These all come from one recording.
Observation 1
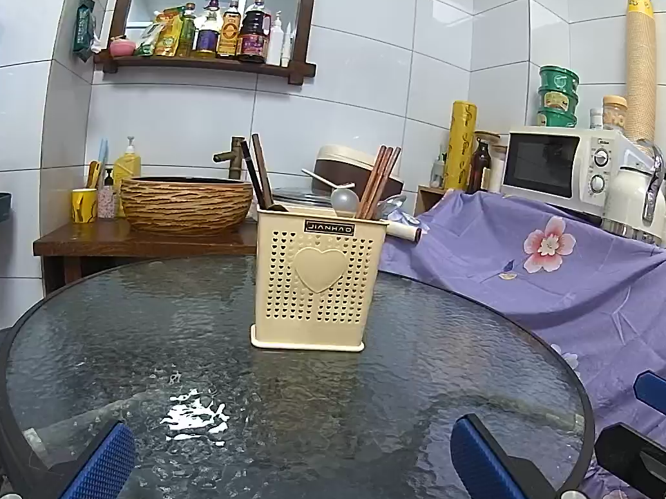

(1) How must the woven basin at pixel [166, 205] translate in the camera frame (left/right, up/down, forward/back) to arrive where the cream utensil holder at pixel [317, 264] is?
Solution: right by 34.2 centimetres, down by 20.6 centimetres, back by 50.7 centimetres
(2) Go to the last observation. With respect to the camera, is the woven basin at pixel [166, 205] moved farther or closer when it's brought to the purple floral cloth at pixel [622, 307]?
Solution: closer
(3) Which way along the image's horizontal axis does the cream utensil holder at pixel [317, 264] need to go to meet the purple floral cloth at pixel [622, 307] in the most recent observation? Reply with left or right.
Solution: right
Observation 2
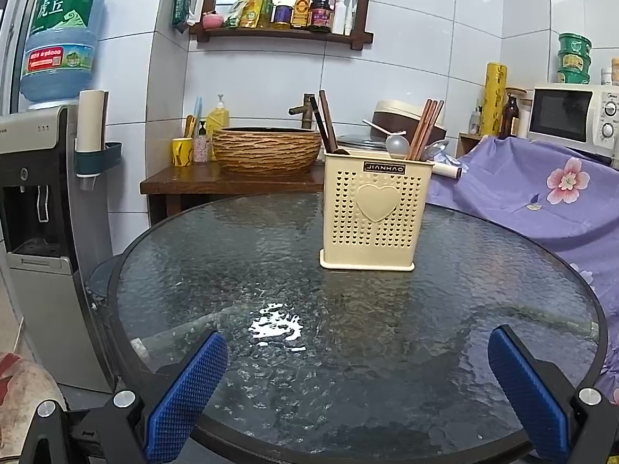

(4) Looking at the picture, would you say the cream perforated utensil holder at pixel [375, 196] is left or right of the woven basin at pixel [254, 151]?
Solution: right
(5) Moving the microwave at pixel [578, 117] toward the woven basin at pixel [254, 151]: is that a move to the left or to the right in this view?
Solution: left
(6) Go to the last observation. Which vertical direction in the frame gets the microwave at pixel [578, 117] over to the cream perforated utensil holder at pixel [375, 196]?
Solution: down
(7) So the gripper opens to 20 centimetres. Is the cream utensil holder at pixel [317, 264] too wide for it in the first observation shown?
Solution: no
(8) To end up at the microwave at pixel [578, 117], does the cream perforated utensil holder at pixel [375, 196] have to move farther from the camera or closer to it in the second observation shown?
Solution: farther
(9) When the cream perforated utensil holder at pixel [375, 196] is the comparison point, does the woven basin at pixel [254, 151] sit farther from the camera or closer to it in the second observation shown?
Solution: farther
